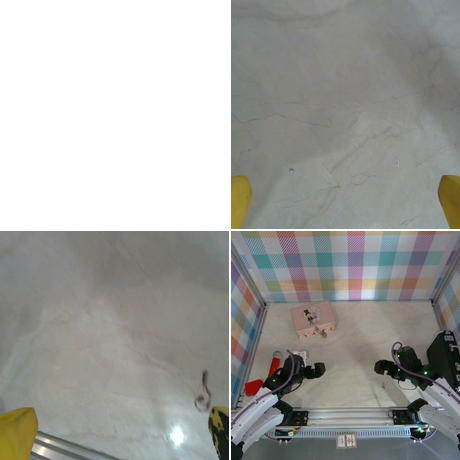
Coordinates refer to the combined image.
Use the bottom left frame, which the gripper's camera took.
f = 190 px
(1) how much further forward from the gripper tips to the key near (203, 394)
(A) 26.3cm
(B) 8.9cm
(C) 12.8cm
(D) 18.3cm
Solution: B
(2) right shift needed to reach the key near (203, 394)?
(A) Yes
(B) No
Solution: A
